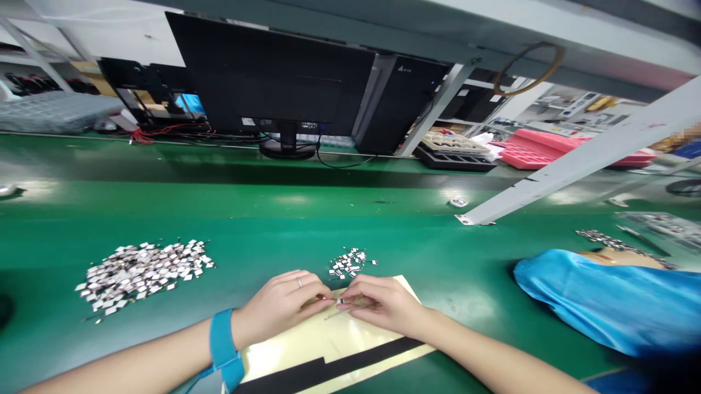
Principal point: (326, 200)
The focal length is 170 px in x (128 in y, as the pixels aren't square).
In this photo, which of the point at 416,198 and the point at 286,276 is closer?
the point at 286,276

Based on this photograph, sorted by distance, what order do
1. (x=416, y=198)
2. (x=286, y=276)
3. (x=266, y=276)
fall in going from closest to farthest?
(x=286, y=276)
(x=266, y=276)
(x=416, y=198)

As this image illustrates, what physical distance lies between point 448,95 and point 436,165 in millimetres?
280

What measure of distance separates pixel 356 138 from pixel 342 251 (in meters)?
0.600

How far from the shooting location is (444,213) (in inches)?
17.54

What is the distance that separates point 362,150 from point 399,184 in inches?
9.20

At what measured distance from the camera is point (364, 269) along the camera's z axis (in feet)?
0.950

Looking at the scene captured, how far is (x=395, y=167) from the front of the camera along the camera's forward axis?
0.648 m

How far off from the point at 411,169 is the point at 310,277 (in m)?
0.629

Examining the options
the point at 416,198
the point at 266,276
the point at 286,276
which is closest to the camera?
the point at 286,276

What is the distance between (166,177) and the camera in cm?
63.1

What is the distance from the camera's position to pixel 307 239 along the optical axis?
326mm

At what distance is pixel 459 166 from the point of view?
65.3 cm

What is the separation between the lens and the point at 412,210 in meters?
0.442

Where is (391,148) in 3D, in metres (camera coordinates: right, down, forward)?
(0.260, -0.276, 0.677)

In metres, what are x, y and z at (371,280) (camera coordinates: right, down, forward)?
(0.058, 0.135, 0.217)

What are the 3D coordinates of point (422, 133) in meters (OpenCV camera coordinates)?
(0.350, -0.318, 0.613)

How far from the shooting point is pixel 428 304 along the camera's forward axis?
0.857ft

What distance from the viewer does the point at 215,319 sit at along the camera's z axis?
0.187 m

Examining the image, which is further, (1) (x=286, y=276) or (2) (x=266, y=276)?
(2) (x=266, y=276)

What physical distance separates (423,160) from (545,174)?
0.395m

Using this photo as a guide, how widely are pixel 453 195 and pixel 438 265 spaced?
1.095 ft
